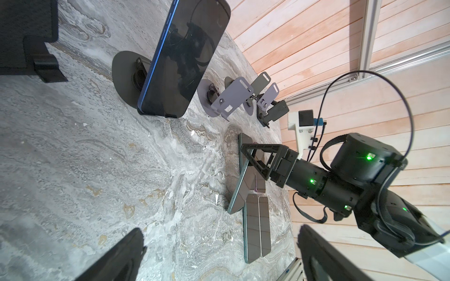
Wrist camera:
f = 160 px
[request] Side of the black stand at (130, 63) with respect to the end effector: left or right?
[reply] left
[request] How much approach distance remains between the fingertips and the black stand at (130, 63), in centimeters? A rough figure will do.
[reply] 18
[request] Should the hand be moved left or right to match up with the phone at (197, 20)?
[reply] left
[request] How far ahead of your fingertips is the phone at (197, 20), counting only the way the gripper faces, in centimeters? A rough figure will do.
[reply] 14
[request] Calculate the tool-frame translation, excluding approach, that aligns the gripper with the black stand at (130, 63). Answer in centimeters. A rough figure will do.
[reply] left: 12, up: 8
